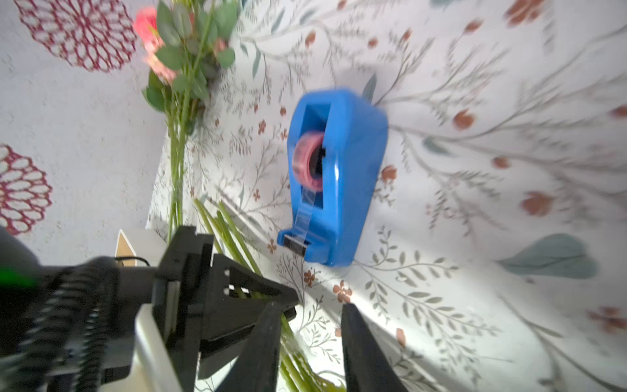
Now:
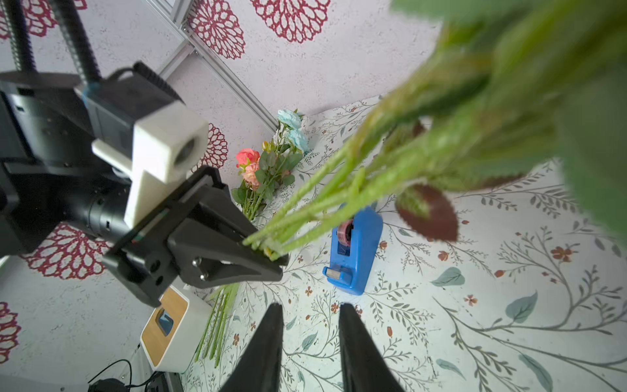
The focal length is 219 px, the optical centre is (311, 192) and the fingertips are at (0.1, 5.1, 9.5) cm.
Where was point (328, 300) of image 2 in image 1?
[298, 265]
